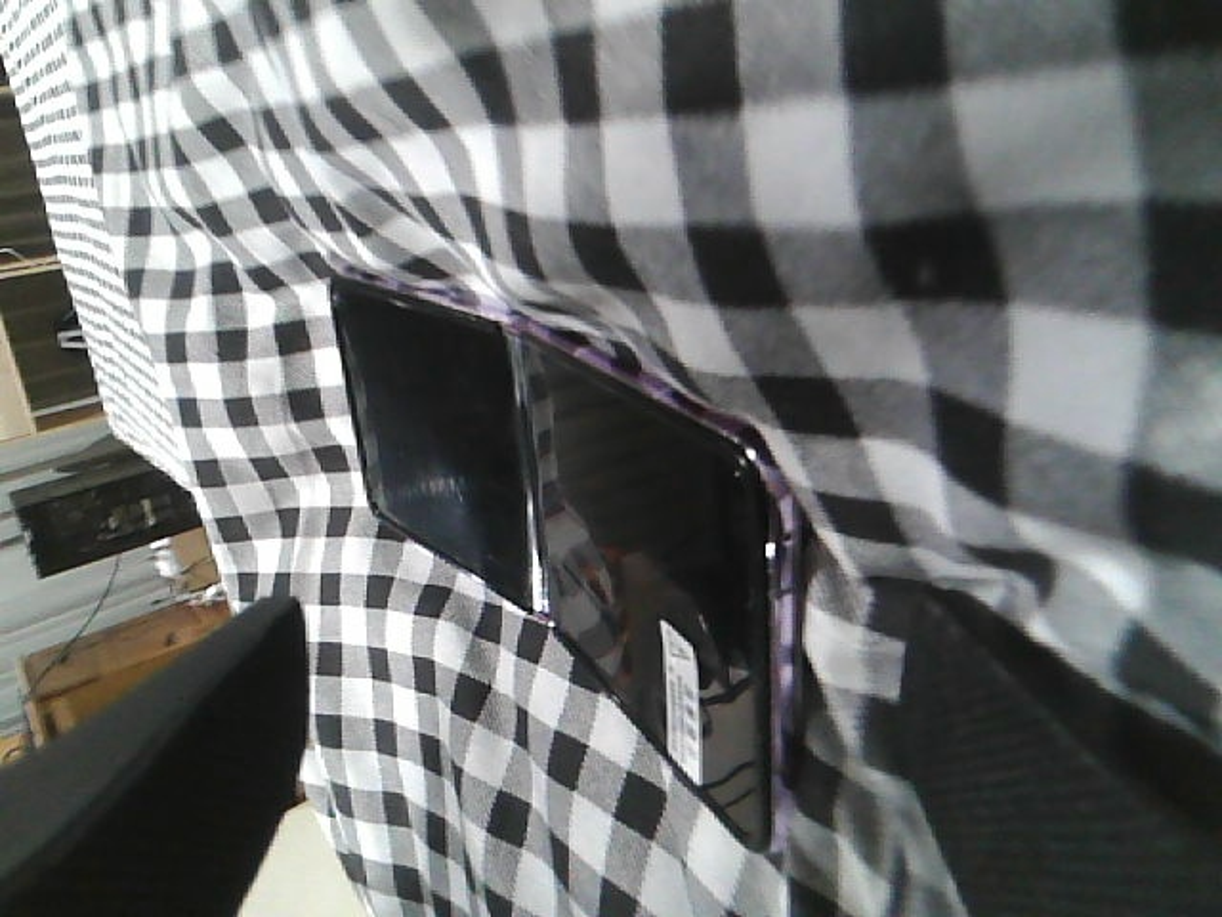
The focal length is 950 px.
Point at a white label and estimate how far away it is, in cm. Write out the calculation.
Position in the image: (680, 669)
Edge pixels: (677, 632), (686, 773)
Span in the image = sqrt((686 - 677)^2 + (773 - 632)^2) = 141 px
Physical span ≈ 2.6 cm
Depth = focal length * physical span / span in the image = 950 * 2.6 / 141 = 17.5 cm
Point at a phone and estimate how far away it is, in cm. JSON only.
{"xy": [625, 511], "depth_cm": 17.5}
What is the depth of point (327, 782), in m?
0.314
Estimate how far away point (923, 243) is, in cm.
8.3
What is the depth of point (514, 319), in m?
0.193
